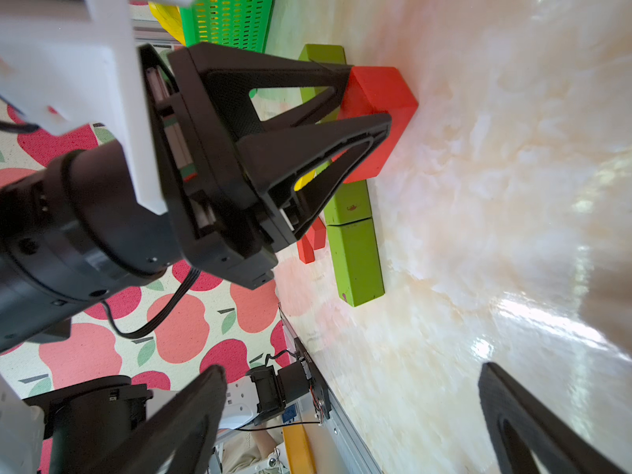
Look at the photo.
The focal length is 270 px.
1. Tell me how the hand must move, in its own frame, to be at the red block near (377, 93). (in cm) Use a full sentence.
To touch the red block near (377, 93), the robot must shift its gripper 1.4 cm to the right, 8.5 cm up and 8.9 cm forward.
2. How far does the hand have to reach forward to get level with the green block near (351, 237) (cm)? Use a full sentence.
Looking down the gripper's axis, the fingertips are behind the green block near (351, 237) by 11.7 cm.
